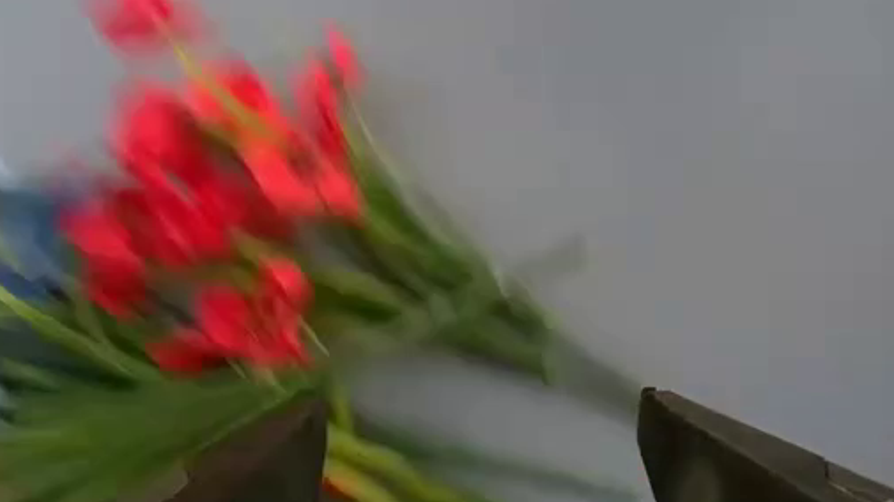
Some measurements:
Planning a pinch grasp: is the red flower at pixel (158, 142) narrower than the 1 cm finger gap?
no

